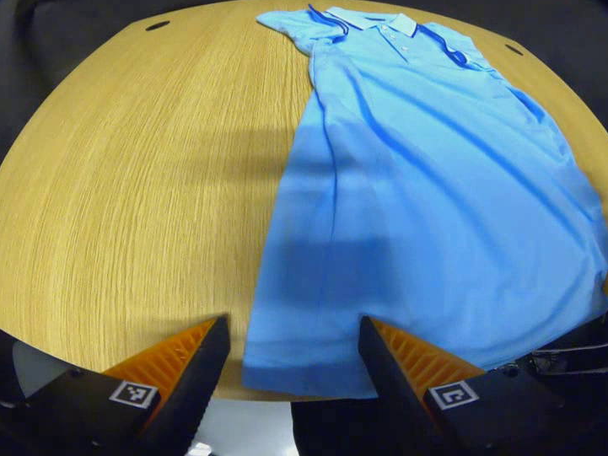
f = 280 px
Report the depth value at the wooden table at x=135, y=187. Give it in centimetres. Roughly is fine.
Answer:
18
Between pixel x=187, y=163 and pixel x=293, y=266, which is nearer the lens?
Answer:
pixel x=293, y=266
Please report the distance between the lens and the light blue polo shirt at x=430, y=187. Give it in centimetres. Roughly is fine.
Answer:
18
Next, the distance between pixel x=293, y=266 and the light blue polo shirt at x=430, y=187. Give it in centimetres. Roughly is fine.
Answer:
12
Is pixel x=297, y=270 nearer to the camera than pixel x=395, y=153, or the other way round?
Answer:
pixel x=297, y=270
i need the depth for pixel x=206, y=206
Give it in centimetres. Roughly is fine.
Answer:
17
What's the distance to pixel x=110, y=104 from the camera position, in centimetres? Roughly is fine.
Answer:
23
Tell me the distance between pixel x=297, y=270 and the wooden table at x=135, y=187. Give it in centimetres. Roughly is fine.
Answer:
15
